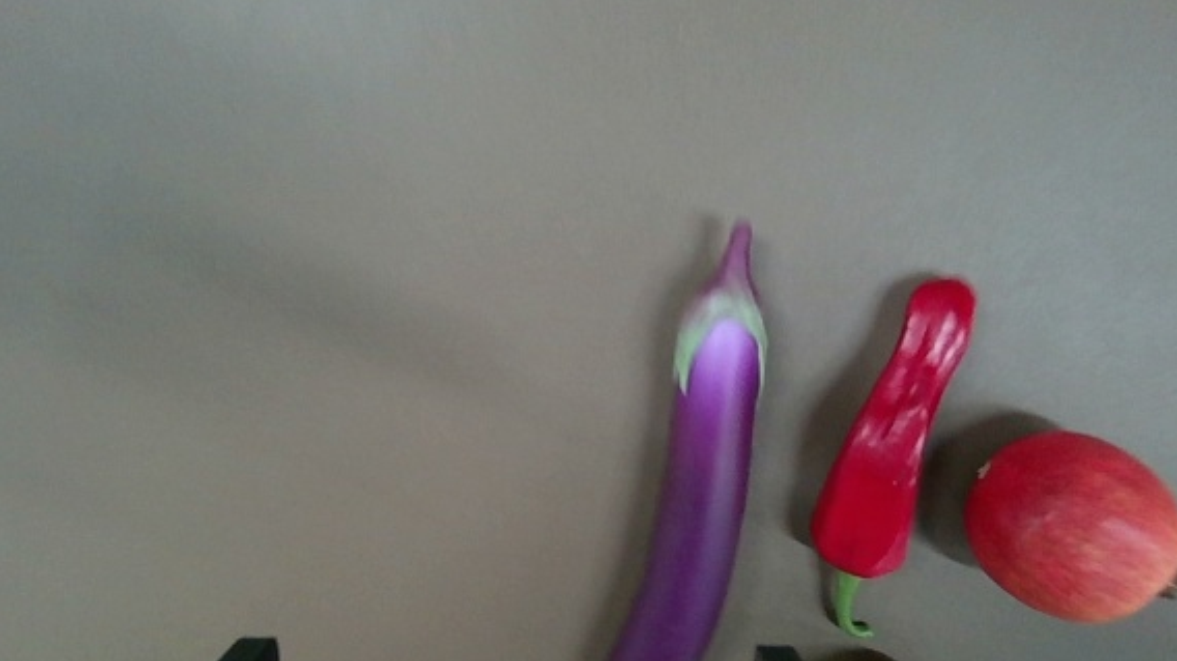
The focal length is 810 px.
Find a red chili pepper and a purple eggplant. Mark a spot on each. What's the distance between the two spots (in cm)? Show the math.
Red chili pepper: at (863, 519), depth: about 35.0 cm
Purple eggplant: at (659, 647), depth: about 36.6 cm
Gap in the image plane: about 10.6 cm
Depth gap = 36.6 - 35.0 = 1.6 cm
Straight-line distance = sqrt(gap in the image plane^2 + depth gap^2) = sqrt(10.6^2 + 1.6^2) = 10.7 cm
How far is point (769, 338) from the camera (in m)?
0.366
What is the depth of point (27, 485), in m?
0.413
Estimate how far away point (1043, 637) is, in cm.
39.0
